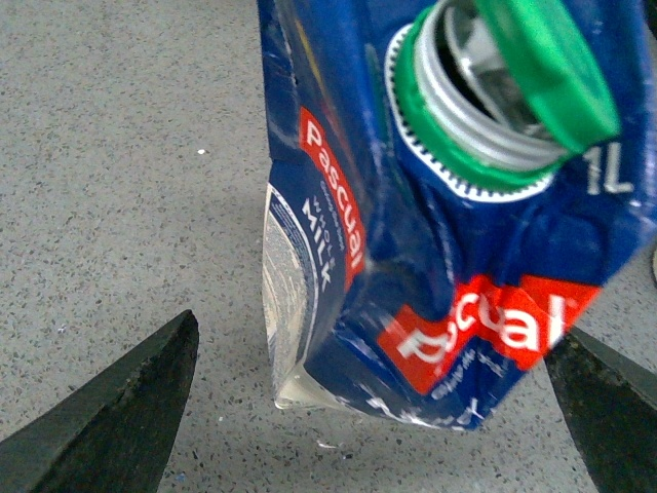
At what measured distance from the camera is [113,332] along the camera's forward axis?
218mm

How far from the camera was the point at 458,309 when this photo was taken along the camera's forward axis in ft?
0.243

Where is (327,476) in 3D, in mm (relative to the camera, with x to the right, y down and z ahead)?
(0, 109, 199)

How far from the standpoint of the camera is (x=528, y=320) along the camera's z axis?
6.9 centimetres

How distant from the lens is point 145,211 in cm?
25.5

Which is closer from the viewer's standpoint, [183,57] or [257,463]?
[257,463]

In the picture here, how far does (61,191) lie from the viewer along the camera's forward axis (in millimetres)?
255

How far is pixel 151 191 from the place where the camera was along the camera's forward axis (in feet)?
0.861

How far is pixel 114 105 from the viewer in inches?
11.57

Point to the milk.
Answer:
(339, 155)

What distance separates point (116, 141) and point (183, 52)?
102 mm

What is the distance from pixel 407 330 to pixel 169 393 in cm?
5.4

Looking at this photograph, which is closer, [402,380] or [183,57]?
[402,380]

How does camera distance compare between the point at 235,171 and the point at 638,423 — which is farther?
the point at 235,171

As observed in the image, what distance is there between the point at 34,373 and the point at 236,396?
0.335ft

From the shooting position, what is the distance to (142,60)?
12.58 inches

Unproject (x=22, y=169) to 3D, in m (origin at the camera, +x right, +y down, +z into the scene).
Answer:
(-0.196, -0.053, 0.260)

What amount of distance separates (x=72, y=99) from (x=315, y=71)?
305 mm
